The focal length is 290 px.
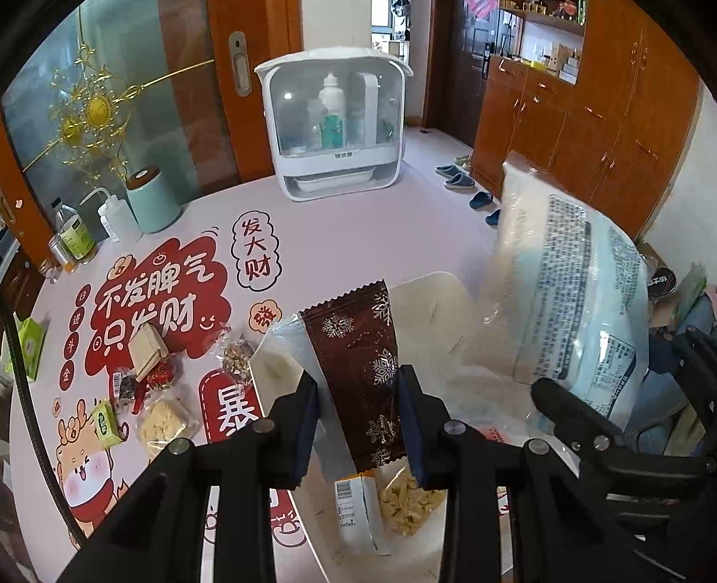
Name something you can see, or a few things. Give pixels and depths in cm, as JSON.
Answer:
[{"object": "pink printed tablecloth", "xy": [310, 229], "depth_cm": 50.2}, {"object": "brown snowflake snack packet", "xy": [361, 359], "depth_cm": 11.0}, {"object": "white bottle cabinet", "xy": [333, 127], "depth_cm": 47.2}, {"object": "teal canister", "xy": [153, 201], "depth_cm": 47.0}, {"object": "white bin", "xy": [430, 289], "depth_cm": 33.4}, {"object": "small carton", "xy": [356, 511], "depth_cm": 20.1}]

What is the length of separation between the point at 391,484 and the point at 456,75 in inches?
130.42

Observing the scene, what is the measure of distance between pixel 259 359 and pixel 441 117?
3.357 metres

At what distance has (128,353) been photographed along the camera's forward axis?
1.106ft

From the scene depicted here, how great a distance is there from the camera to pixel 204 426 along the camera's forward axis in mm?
285

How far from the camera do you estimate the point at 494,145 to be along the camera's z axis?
5.534ft

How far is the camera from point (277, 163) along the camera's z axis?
1.547ft

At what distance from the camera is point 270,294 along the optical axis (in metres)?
0.412

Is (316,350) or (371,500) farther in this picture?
(371,500)

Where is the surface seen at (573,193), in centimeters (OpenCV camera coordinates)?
(124.6, -57.9, 123.2)

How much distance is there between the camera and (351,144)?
48.9 centimetres

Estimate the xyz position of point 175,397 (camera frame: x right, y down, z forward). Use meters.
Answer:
(-0.243, 0.139, 0.301)

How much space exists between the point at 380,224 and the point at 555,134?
152.8 cm

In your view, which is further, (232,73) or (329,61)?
(232,73)

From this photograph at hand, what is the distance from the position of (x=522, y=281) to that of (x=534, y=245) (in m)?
0.018

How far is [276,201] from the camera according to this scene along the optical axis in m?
0.562

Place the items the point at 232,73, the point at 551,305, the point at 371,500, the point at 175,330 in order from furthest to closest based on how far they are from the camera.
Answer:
the point at 232,73 → the point at 175,330 → the point at 371,500 → the point at 551,305

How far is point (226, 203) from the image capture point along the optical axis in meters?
0.570
